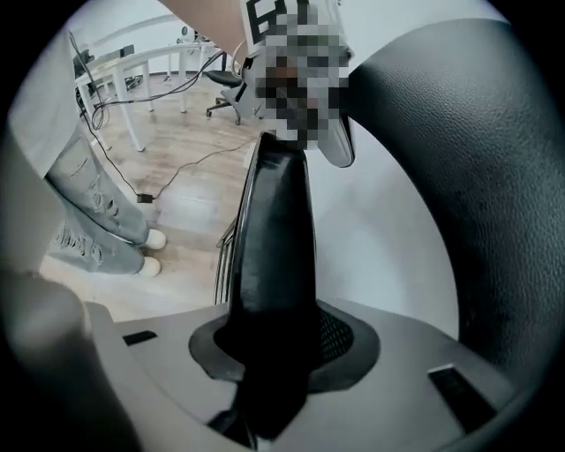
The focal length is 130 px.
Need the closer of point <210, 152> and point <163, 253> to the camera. Point <163, 253>.
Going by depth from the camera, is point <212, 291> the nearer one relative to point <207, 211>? Yep.
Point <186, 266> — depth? 590 millimeters.
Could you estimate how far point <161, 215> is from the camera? 621 millimeters.
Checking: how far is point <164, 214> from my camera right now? 631 millimeters.
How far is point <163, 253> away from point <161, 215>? 228 millimeters.
